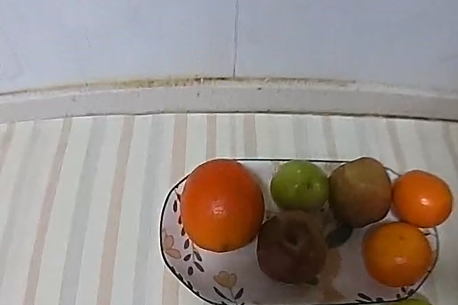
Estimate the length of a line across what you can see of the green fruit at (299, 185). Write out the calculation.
Actual span ≈ 5.4 cm
Edge pixels: (271, 183), (328, 187)
Span in pixels = √((328 − 271)² + (187 − 183)²) = 57 px
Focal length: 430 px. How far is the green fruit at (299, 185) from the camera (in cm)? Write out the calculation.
Depth = focal length × actual span / span in pixels = 430 × 5.4 / 57 = 40.7 cm
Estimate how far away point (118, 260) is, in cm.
41.4
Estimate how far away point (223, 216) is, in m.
0.358
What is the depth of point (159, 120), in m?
0.504
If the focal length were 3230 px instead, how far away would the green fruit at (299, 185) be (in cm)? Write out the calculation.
Depth = focal length × actual span / span in pixels = 3230 × 5.4 / 57 = 306.0 cm
